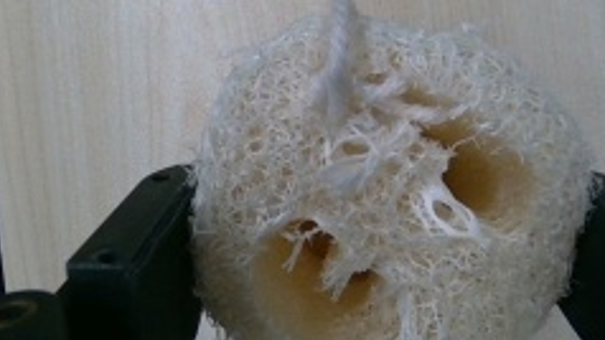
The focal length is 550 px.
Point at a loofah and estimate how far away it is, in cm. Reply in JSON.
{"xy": [395, 161], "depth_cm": 6.9}
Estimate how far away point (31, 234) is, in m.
0.172
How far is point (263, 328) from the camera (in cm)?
7.4
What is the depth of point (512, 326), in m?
0.073
